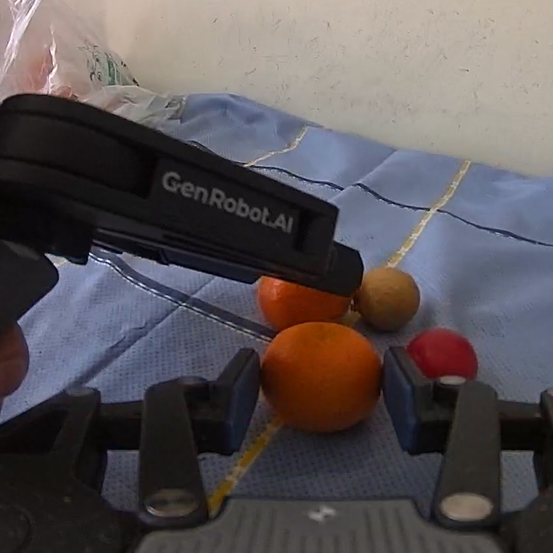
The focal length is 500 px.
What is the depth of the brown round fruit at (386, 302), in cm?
21.1
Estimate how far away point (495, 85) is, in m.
0.372
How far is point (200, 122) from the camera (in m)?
0.458
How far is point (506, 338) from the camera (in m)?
0.207
